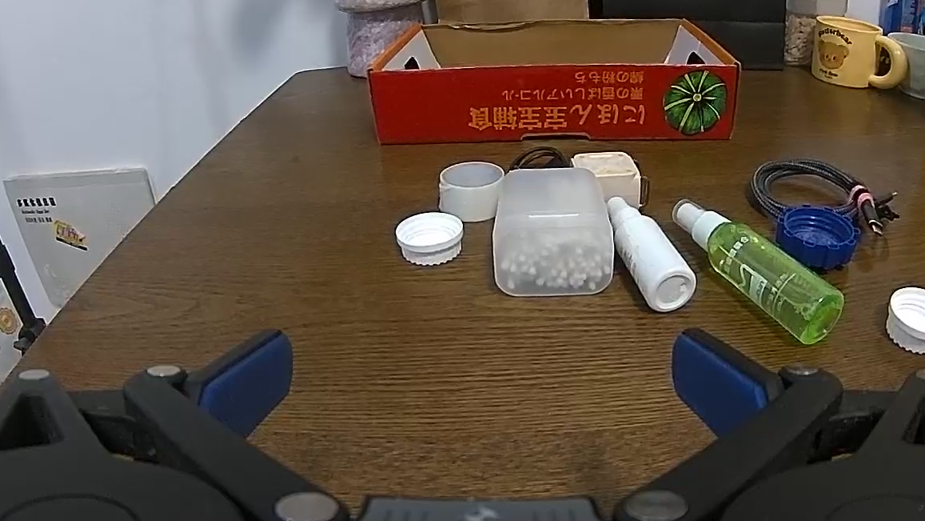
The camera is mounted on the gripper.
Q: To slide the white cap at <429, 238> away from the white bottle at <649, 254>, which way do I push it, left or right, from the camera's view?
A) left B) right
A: A)
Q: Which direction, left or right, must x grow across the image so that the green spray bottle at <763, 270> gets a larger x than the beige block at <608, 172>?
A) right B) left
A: A)
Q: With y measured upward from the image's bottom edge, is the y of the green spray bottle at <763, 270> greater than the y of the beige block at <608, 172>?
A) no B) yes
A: A)
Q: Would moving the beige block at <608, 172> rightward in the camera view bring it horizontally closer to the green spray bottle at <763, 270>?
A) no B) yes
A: B)
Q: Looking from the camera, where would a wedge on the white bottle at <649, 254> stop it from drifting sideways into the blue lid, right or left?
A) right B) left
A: A)
